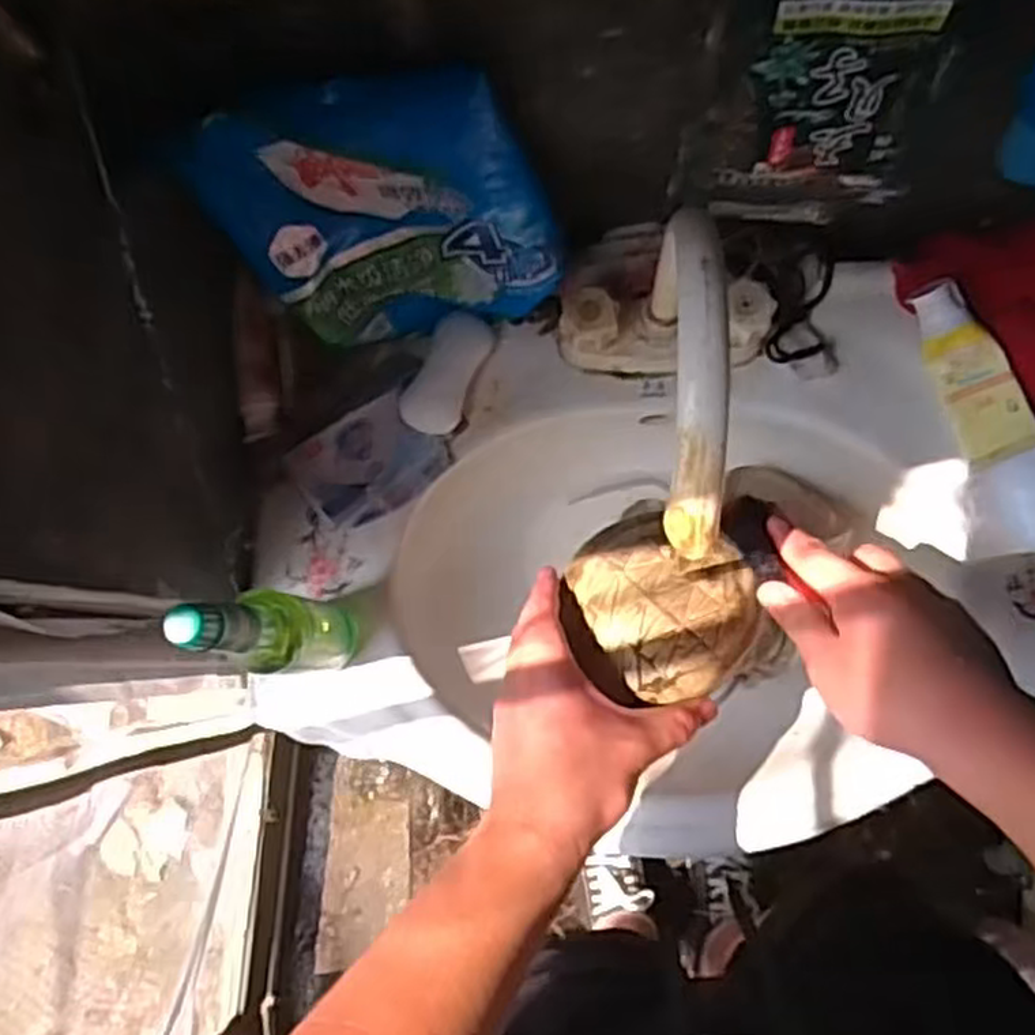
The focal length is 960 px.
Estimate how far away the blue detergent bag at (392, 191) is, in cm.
57.3
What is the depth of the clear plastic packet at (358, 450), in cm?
66.3
